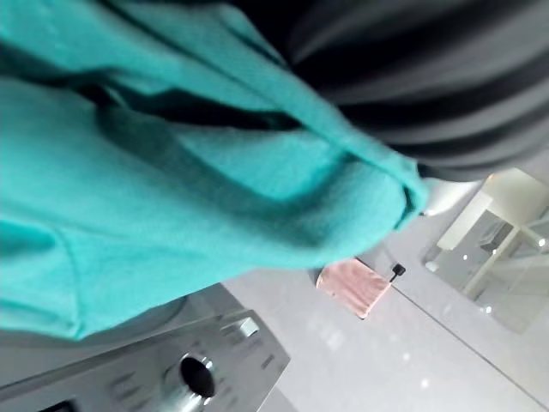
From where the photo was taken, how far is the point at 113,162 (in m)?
0.06

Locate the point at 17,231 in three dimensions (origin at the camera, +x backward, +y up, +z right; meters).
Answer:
(-0.067, -0.004, -0.068)

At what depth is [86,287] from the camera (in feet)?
0.25

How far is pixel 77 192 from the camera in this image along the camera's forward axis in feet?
0.20

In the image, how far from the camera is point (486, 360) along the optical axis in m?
0.83

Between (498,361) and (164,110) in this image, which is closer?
(164,110)

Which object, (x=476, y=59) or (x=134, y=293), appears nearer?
(x=476, y=59)

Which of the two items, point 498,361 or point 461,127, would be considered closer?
point 461,127

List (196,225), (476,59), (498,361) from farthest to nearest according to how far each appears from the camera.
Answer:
(498,361) > (196,225) > (476,59)

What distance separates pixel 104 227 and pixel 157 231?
13mm

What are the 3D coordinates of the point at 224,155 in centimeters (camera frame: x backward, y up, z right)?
(-6.7, 1.5, -1.5)

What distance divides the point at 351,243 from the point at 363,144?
2.9 cm

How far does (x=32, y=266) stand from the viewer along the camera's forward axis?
0.07m

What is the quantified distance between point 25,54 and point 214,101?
37mm

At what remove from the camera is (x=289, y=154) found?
0.07 meters

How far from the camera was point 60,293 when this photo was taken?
74mm

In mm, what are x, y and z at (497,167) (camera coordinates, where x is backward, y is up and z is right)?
(-74, 13, 62)

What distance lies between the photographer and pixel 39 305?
0.07 metres

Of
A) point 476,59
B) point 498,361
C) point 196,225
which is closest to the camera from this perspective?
point 476,59

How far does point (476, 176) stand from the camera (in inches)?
3.10

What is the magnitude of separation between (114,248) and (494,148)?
4.04 inches

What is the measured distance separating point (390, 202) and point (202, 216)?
2.13 inches
